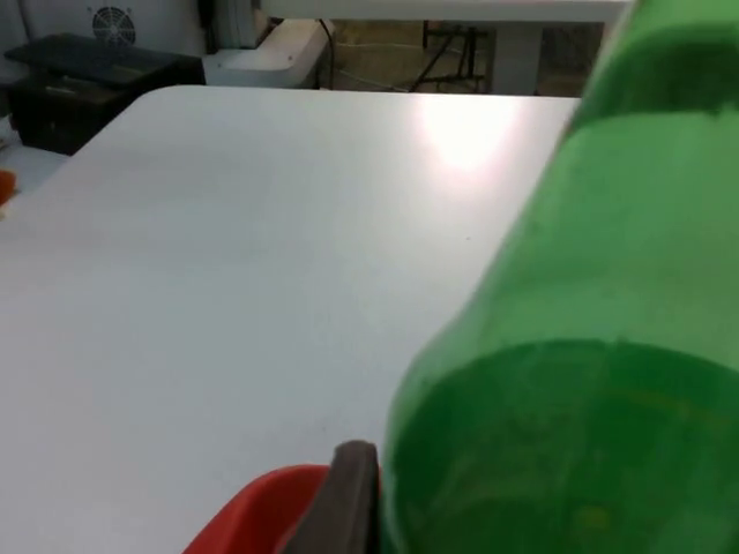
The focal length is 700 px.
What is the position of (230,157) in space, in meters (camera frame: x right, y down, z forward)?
(-0.101, -0.103, 0.517)

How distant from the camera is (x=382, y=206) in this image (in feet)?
1.478

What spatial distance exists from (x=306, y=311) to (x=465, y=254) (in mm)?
100

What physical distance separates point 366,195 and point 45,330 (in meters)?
0.209

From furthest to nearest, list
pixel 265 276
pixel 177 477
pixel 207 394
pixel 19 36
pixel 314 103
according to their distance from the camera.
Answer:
1. pixel 19 36
2. pixel 314 103
3. pixel 265 276
4. pixel 207 394
5. pixel 177 477

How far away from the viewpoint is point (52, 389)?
1.055 ft

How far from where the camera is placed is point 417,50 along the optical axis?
305.2 centimetres

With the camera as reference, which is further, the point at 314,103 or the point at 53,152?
the point at 53,152

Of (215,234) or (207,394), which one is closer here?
(207,394)

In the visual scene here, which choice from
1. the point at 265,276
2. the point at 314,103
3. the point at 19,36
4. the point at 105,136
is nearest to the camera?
the point at 265,276

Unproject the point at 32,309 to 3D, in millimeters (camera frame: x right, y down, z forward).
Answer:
(-176, 7, 373)

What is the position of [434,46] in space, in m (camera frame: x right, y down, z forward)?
(0.288, -1.088, 3.070)

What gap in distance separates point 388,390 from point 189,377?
0.092 m

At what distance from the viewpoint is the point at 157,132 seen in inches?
21.95

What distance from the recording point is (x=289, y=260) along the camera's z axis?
1.320 feet

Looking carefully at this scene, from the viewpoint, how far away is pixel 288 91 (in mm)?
623

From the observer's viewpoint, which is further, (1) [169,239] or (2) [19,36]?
(2) [19,36]

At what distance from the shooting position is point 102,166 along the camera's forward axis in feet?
1.677

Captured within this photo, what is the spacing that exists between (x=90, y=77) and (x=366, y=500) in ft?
4.104

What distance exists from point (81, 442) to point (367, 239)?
196mm

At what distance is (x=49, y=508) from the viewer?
0.878ft

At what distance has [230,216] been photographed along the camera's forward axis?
446 millimetres
